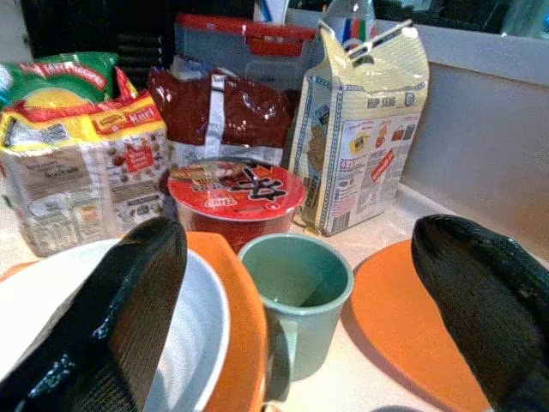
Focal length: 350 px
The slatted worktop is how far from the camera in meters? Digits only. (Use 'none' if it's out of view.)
none

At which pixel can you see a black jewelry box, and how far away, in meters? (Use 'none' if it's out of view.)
none

